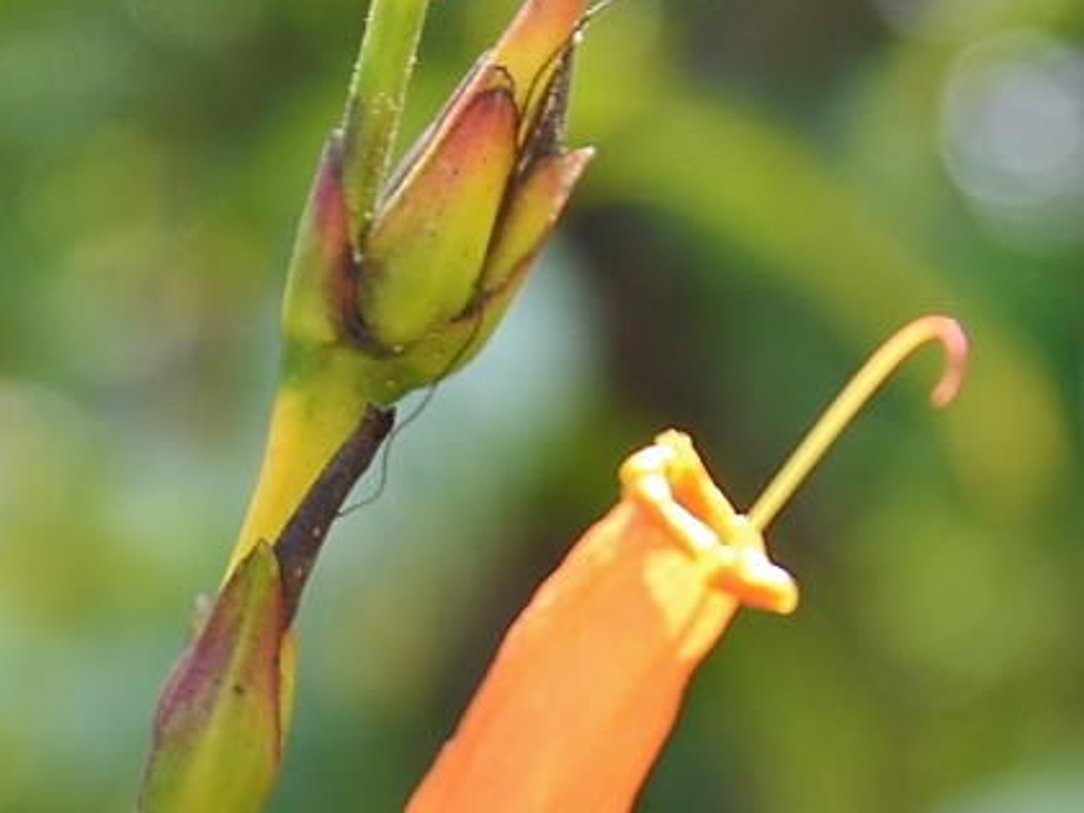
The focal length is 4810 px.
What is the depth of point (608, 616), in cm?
17.6
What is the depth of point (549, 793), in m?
0.17
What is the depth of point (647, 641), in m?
0.17
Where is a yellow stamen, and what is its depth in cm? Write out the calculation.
Pixel: (858, 400)
Endpoints: (750, 510), (956, 320)
Size in the image = sqrt((956 - 750)^2 + (510 - 320)^2) = 280 px
True size ≈ 1.1 cm
Distance = focal length * true size / size in the image = 4810 * 1.1 / 280 = 18.9 cm
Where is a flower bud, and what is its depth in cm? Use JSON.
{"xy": [217, 724], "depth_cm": 16.5}
